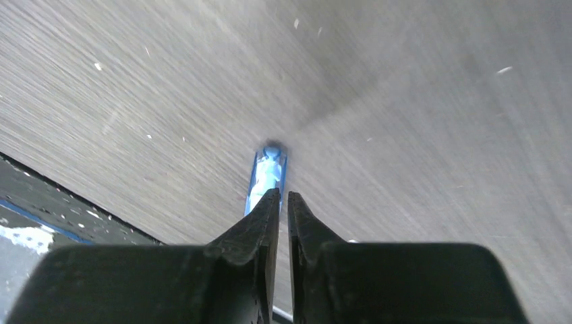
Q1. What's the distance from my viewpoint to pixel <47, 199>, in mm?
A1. 250 mm.

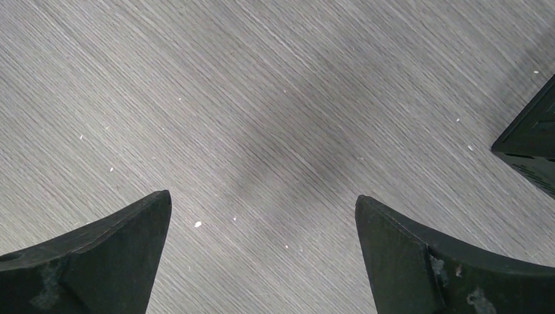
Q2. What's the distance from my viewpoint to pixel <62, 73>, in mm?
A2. 244 mm.

